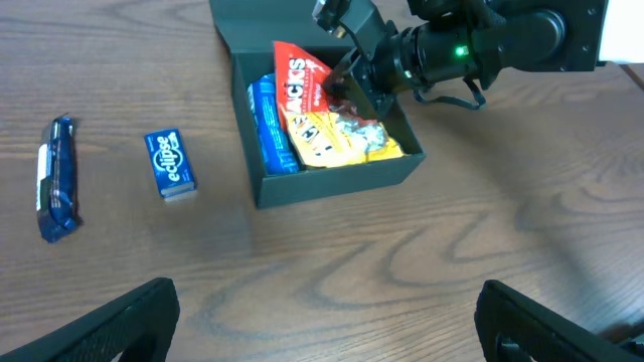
Operator: To push the blue Eclipse gum pack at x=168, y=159 closer to the blue packet at x=56, y=216, which way in the camera image should the gripper shove it, right or left?
1. left 2. right
Robot: 1
Operator: Of the blue packet at x=56, y=216 or the blue Eclipse gum pack, which would a right-moving sweep hit last?
1. the blue Eclipse gum pack 2. the blue packet
Robot: 1
